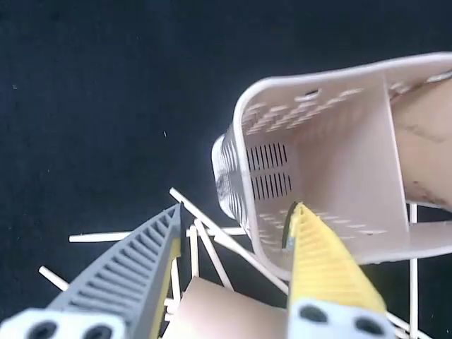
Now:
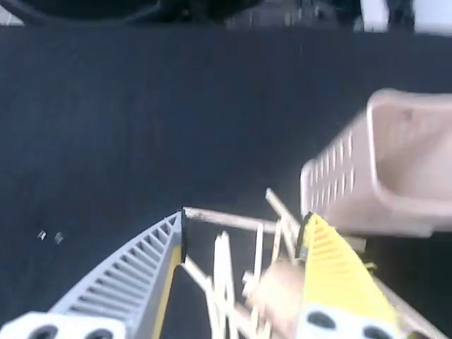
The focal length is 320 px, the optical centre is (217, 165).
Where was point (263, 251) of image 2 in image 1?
[182, 262]
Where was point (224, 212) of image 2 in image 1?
[126, 226]
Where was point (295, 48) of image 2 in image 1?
out of view
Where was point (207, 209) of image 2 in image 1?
[104, 228]
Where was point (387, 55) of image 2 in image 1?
out of view
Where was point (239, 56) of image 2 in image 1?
[104, 12]
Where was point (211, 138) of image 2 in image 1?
[89, 134]
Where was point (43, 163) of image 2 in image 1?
out of view
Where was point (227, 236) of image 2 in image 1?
hidden
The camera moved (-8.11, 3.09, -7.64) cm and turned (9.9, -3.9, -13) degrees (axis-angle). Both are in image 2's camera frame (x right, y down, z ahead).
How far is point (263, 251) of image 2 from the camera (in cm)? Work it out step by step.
Match in image 1: (182, 262)
Lens distortion: small
With the camera's turn undone = (182, 262) rotated by (-9.9, 3.9, 13) degrees = (173, 316)
Shift in x = 173 − 263 = -90 px
Pixels from centre = 173 − 217 = -44 px
Depth = (focal length × move right − pixels from centre × move ahead) ÷ shift = (320 × (-8.11) − (-44) × (-7.64)) ÷ (-90) = (-2595.2 − 336.16) ÷ (-90) = -2931.36 ÷ (-90) = 32.6 cm
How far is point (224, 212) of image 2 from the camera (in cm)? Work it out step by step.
Match in image 1: (126, 226)
Lens distortion: small
With the camera's turn undone = (126, 226) rotated by (-9.9, 3.9, 13) degrees = (128, 263)
Shift in x = 128 − 224 = -96 px
Pixels from centre = 128 − 217 = -89 px
Depth = (focal length × move right − pixels from centre × move ahead) ÷ shift = (320 × (-8.11) − (-89) × (-7.64)) ÷ (-96) = (-2595.2 − 679.96) ÷ (-96) = -3275.16 ÷ (-96) = 34.1 cm
